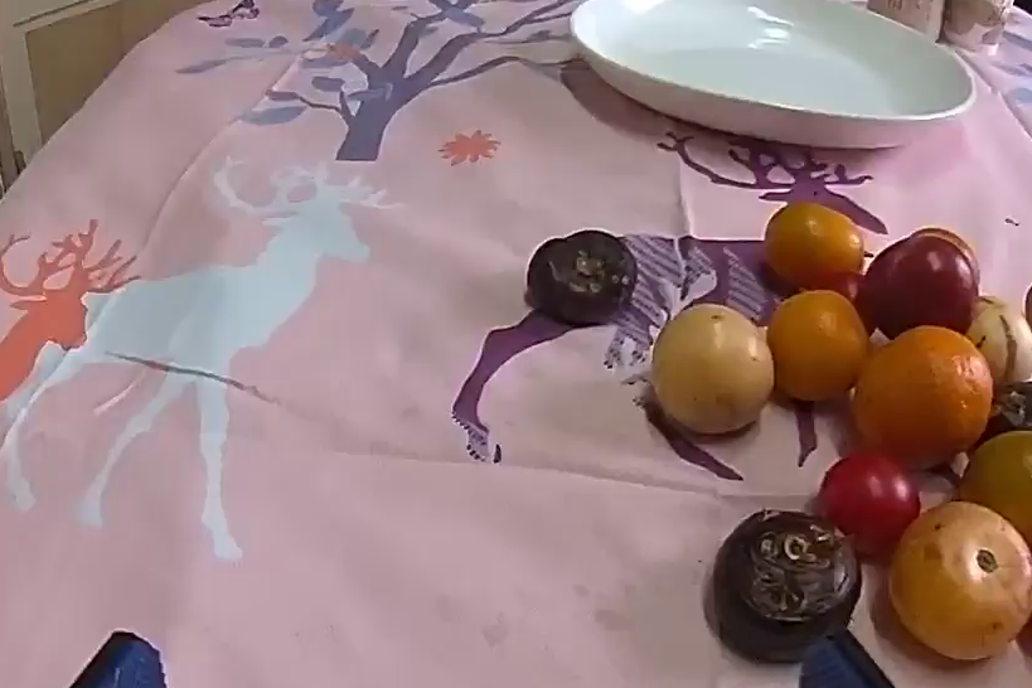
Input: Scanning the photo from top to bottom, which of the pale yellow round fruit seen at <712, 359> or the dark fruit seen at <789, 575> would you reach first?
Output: the pale yellow round fruit
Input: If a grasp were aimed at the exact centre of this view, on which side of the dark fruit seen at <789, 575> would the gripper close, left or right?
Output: left
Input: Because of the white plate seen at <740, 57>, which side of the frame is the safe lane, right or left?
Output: left
